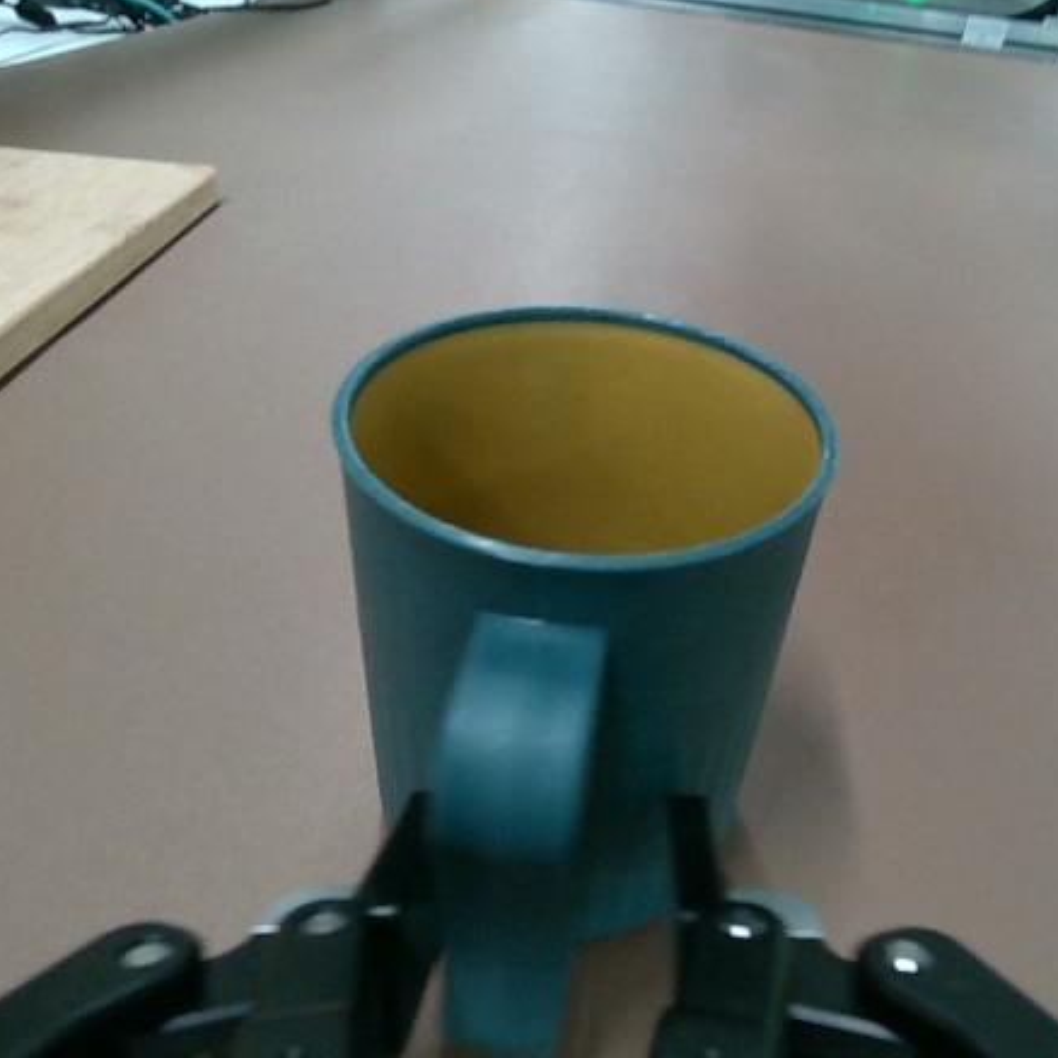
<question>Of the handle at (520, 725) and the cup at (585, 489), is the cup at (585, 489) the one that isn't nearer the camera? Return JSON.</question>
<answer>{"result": "yes"}</answer>
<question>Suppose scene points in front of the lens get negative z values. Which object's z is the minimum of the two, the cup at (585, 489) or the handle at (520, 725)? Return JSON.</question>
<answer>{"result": "the cup"}</answer>
